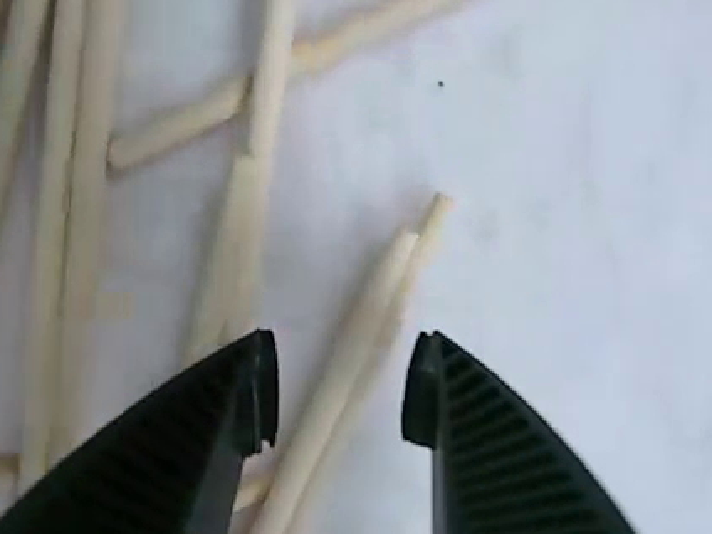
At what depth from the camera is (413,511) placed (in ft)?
0.518

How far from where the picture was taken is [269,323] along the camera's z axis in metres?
0.149

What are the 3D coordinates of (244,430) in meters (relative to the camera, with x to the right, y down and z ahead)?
(-0.018, 0.026, 0.120)

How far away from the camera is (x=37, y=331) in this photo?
0.490ft

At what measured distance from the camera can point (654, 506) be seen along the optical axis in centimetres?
15.6

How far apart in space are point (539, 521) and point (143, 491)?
0.048 meters

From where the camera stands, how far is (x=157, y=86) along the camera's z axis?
13.9cm

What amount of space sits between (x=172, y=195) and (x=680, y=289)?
0.096 meters

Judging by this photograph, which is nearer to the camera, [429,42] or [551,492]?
[551,492]

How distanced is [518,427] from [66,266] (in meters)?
0.091

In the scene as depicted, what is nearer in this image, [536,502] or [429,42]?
[536,502]

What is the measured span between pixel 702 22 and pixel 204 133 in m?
0.088

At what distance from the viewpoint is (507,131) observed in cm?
13.9

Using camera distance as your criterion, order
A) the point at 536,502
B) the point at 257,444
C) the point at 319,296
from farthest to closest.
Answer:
the point at 319,296
the point at 257,444
the point at 536,502

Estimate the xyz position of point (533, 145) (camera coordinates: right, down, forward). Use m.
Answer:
(0.032, -0.022, 0.139)

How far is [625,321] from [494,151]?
0.132 ft

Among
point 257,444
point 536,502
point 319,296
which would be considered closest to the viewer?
point 536,502

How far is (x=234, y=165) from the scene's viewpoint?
141mm

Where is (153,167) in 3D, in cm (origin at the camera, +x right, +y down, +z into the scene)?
(-3.9, -1.9, 14.3)

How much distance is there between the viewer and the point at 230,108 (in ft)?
0.455

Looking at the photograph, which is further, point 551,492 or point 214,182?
point 214,182

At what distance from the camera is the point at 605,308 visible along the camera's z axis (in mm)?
146

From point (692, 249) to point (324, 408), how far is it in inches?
2.91
